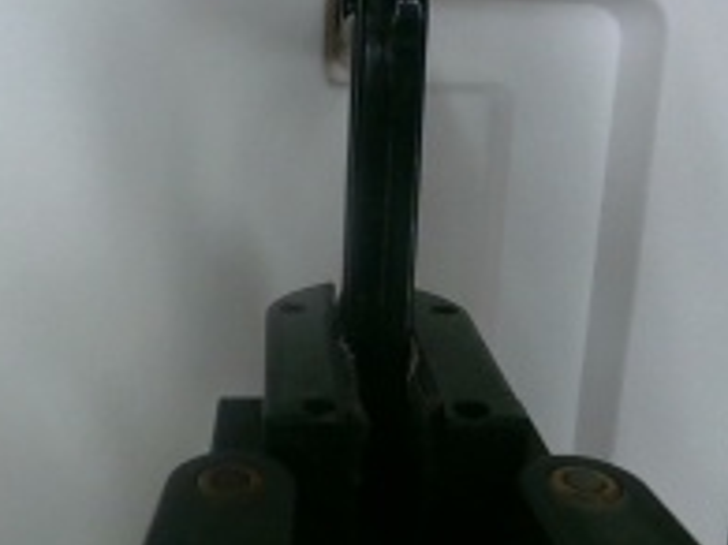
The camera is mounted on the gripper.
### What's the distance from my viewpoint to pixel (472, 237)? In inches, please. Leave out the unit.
8.6

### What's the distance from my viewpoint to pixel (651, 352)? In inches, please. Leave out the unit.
9.6

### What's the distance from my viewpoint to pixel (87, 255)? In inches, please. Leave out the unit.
7.2

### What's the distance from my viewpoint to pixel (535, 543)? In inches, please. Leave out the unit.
2.7

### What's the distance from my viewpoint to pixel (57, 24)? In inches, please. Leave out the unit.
6.8

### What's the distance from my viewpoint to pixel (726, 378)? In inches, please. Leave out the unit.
10.0

